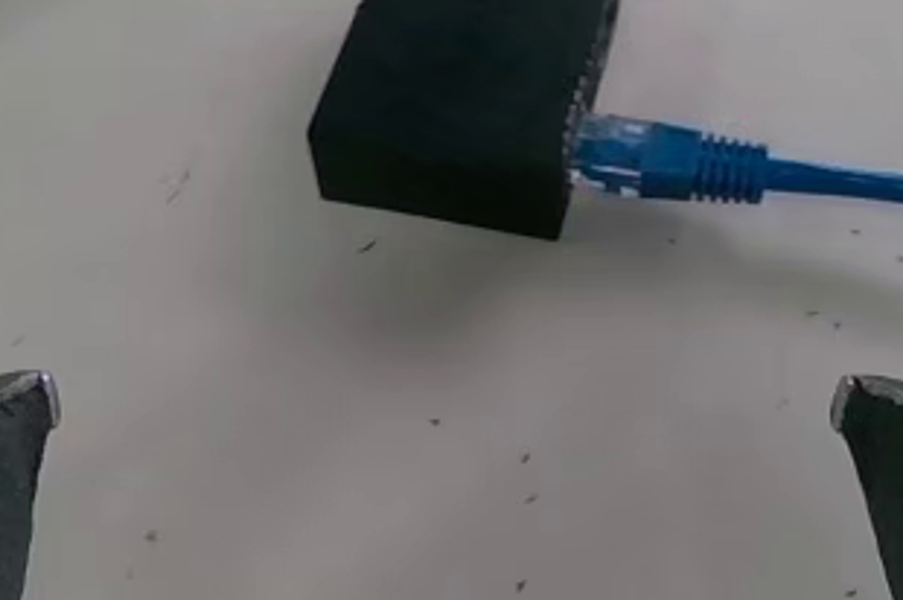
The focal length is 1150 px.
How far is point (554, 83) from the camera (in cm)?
18.8
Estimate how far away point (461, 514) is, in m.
0.173
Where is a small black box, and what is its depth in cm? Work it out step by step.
Location: (455, 100)
Endpoints: (345, 48), (594, 93)
Size in the image = √((594 - 345)² + (93 - 48)²) = 253 px
Real size ≈ 4.3 cm
Depth = focal length × real size / size in the image = 1150 × 4.3 / 253 = 19.5 cm
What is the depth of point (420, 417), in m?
0.182
